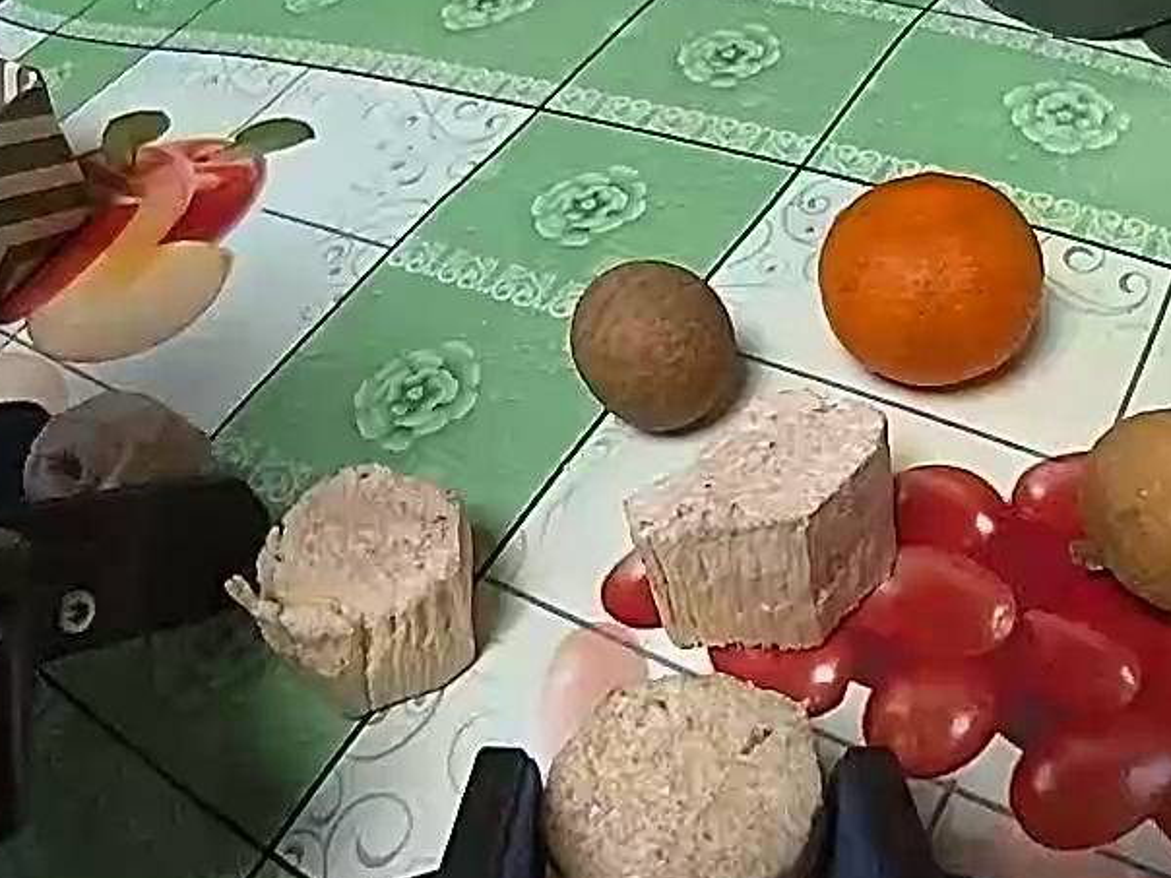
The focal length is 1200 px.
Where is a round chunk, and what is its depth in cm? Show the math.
Pixel: (685, 820)
Endpoints: (549, 825), (822, 825)
Span in pixels = 822 - 549 = 273 px
Real span ≈ 2.7 cm
Depth = focal length * real span / span in pixels = 1200 * 2.7 / 273 = 11.9 cm
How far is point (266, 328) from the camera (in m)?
0.199
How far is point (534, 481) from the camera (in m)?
0.167
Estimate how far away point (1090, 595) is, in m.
0.140
